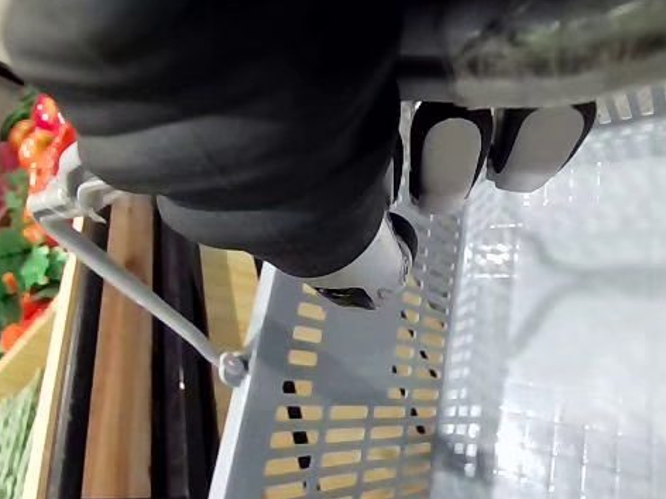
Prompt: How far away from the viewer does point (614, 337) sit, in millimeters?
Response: Estimated at 267 millimeters.

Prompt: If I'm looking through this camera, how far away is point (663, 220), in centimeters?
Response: Approximately 26.1 centimeters.

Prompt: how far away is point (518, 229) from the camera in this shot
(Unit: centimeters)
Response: That's 32.7 centimeters.

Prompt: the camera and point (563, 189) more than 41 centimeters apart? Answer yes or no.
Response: no

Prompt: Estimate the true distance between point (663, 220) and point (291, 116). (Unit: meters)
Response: About 0.299 meters.

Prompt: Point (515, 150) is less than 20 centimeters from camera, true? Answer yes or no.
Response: yes

